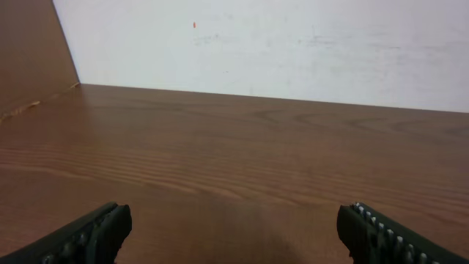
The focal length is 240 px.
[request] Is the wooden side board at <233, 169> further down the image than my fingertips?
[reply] No.
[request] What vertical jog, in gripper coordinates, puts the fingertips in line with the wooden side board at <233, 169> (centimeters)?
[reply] The up/down move of the end effector in its own frame that lines it up with the wooden side board at <233, 169> is 14 cm down.
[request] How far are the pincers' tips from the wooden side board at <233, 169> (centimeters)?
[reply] The distance from the fingertips to the wooden side board at <233, 169> is 28 cm.
